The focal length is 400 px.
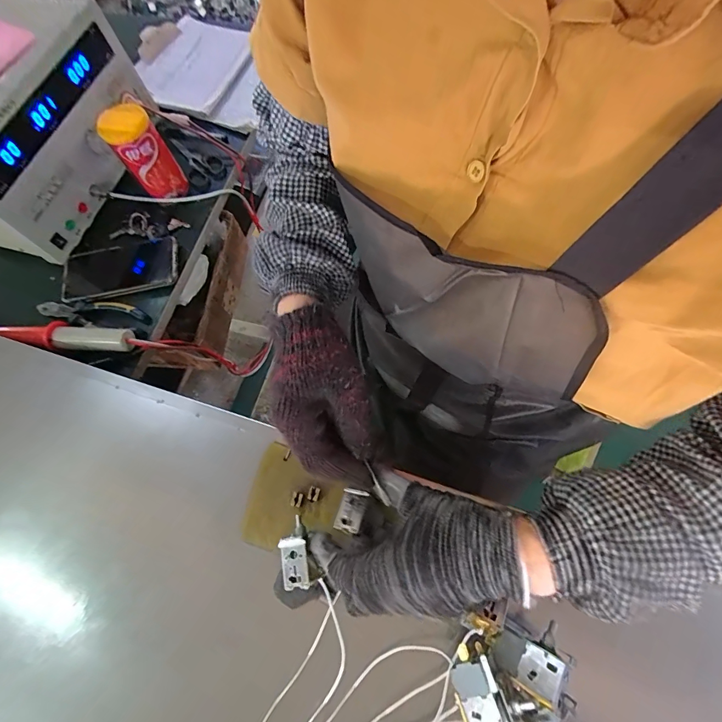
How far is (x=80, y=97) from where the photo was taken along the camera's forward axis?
1.816ft

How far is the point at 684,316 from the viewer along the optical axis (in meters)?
0.172

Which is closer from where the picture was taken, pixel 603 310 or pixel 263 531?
pixel 603 310

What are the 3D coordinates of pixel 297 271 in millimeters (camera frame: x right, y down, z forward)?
(-53, -75, 334)

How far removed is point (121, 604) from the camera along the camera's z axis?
414 millimetres

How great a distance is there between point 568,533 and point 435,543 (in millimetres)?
84

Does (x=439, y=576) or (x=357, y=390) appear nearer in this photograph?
(x=439, y=576)

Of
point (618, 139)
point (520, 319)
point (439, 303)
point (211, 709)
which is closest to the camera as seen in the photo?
point (618, 139)

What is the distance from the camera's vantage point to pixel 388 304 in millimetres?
308

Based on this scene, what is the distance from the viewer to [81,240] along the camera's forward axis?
23.73 inches

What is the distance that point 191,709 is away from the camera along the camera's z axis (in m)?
0.383

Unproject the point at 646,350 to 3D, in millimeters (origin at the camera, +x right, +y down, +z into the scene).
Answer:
(157, -6, 219)

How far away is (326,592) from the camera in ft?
1.169

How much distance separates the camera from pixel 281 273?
0.340 metres

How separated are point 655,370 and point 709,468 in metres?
0.081

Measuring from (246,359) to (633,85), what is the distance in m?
1.272

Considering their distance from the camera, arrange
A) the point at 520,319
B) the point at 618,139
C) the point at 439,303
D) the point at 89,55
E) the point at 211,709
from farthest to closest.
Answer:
1. the point at 89,55
2. the point at 211,709
3. the point at 439,303
4. the point at 520,319
5. the point at 618,139

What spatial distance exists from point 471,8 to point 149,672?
0.570 meters

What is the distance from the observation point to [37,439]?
484mm

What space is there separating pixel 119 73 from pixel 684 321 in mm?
779

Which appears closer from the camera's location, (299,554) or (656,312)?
(656,312)

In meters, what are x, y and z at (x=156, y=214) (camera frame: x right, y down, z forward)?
(-0.312, -0.223, 0.607)

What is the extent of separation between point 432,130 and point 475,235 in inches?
2.40
